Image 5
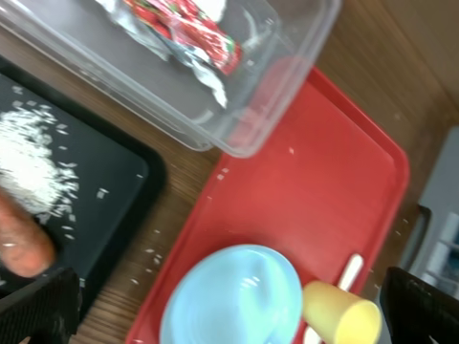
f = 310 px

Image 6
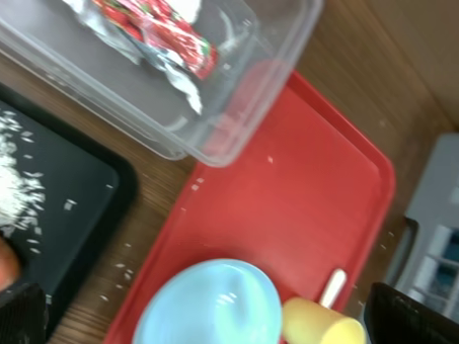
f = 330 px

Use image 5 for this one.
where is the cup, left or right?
Right.
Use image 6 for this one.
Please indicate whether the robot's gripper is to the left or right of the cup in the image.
Left.
